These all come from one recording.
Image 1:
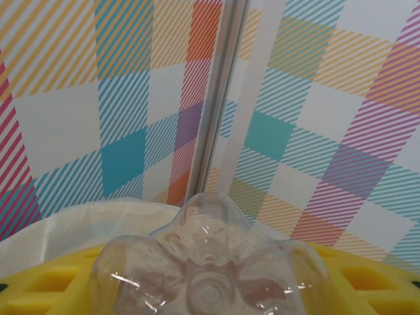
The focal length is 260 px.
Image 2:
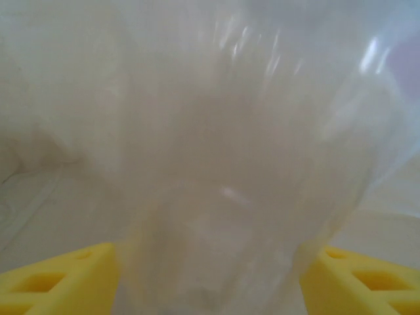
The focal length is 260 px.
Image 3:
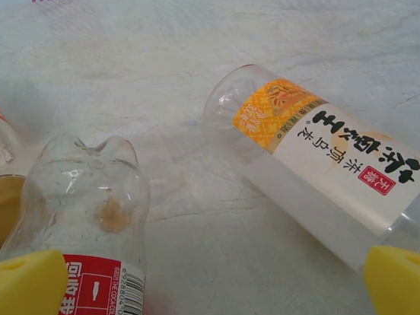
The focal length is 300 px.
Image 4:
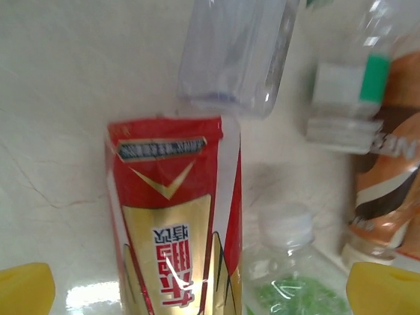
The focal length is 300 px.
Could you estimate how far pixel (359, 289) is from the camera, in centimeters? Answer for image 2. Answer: 6.0
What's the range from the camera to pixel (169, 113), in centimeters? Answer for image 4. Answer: 18.3
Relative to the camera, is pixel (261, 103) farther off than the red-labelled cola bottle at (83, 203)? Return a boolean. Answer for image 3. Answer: True
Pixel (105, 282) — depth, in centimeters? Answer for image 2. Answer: 8.0
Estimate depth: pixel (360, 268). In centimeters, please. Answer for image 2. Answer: 7.0
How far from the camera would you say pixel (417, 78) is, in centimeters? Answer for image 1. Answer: 37.8
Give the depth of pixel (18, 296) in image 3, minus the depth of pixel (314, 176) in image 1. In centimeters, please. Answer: -44.6
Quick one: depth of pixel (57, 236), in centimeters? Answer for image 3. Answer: 11.5
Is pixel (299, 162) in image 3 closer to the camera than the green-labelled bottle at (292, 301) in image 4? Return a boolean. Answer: True
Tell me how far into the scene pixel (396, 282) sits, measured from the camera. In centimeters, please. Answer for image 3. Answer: 7.9
